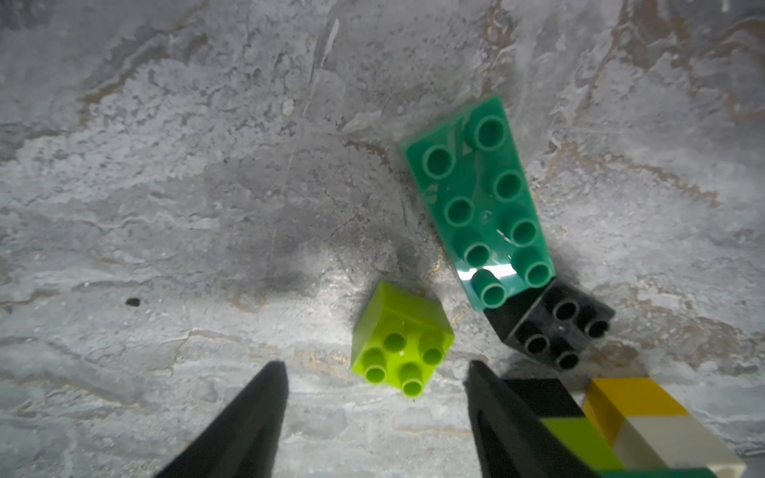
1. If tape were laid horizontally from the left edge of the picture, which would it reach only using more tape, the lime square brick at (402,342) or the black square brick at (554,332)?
the black square brick
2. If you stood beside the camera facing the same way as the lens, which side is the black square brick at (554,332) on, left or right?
right
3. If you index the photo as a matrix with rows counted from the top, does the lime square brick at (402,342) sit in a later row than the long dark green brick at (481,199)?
yes
